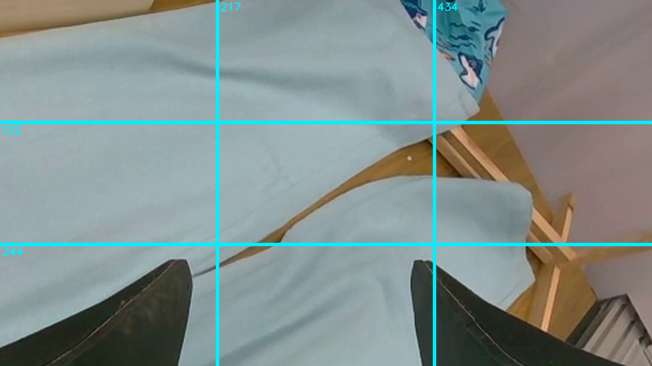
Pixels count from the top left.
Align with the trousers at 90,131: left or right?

left

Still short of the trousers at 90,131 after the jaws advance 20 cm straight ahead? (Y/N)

Y

